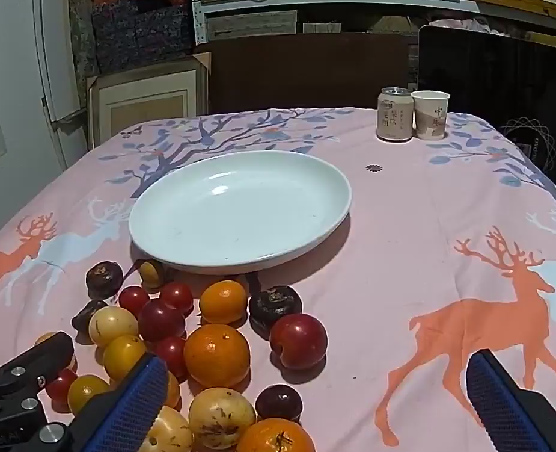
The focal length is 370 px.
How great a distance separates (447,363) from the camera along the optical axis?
239mm

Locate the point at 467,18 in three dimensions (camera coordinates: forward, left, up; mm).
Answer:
(1228, -761, 889)

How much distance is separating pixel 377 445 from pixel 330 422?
0.115ft

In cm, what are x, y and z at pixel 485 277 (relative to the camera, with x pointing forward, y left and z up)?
(30.8, -19.5, -4.7)

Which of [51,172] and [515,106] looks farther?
[51,172]

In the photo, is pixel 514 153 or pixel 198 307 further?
pixel 514 153

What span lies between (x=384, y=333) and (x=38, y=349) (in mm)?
241

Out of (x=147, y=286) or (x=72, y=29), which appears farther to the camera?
(x=72, y=29)

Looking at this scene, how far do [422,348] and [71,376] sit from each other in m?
0.273

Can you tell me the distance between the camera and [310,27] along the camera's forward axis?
1401 mm

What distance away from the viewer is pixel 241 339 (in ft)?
0.812

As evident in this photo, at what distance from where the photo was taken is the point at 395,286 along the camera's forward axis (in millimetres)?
321

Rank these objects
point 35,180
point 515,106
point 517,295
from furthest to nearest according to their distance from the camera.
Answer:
1. point 35,180
2. point 515,106
3. point 517,295

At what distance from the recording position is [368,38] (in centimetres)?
132.6

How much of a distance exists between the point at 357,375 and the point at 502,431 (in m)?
0.181

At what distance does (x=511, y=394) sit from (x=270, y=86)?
60.94 inches

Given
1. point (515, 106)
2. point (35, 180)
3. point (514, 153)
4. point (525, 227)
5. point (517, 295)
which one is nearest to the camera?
point (517, 295)

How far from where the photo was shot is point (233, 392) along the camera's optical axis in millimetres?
212

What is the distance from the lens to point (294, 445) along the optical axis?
174 mm

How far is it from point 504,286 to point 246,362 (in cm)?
24.5

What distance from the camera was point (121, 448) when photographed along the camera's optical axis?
0.076 meters

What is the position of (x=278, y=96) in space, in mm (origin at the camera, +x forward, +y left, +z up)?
(1496, 6, 544)

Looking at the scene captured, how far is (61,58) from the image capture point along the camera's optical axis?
1414 mm
